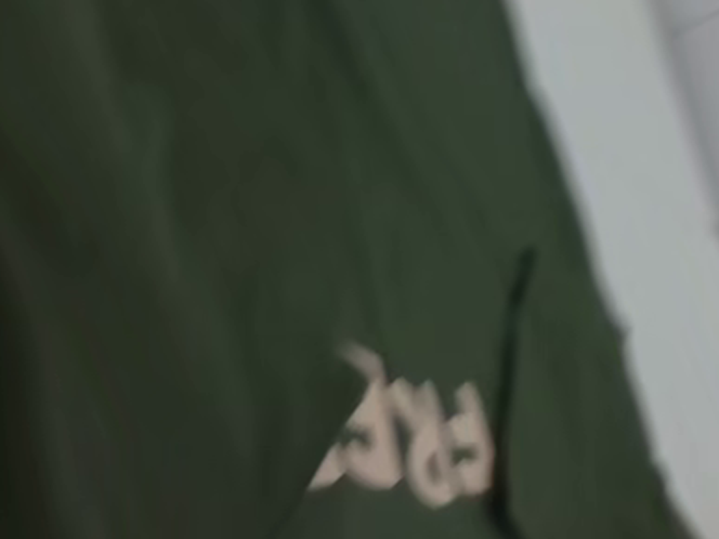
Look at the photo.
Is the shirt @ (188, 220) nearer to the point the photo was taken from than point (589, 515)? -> yes
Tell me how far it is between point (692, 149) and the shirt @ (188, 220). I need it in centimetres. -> The distance is about 72.0 cm.
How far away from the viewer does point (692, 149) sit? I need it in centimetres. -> It's roughly 100.3 cm from the lens.
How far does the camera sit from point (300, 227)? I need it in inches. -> I'd estimate 17.0 in.
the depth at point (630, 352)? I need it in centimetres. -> Close to 69.6 cm.
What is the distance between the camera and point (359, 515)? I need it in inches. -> Depth: 15.4 in.
